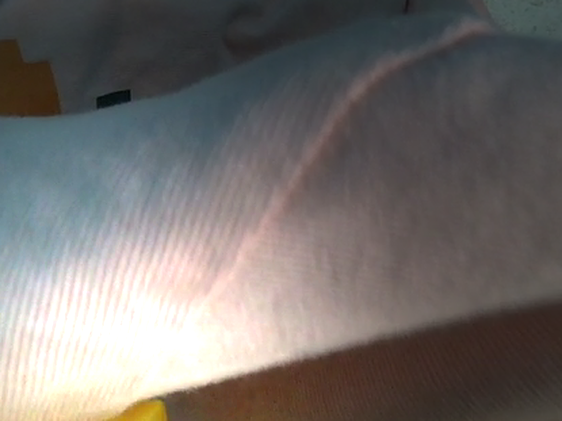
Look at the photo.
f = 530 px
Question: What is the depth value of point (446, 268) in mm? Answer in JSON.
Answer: {"value_mm": 61}

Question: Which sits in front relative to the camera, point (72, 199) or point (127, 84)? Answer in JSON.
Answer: {"value": "point (72, 199)"}

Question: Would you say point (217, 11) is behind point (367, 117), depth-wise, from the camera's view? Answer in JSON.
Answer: {"value": true}

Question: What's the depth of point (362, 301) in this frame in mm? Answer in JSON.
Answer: {"value_mm": 61}

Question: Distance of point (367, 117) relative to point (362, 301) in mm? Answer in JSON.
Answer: {"value_mm": 21}

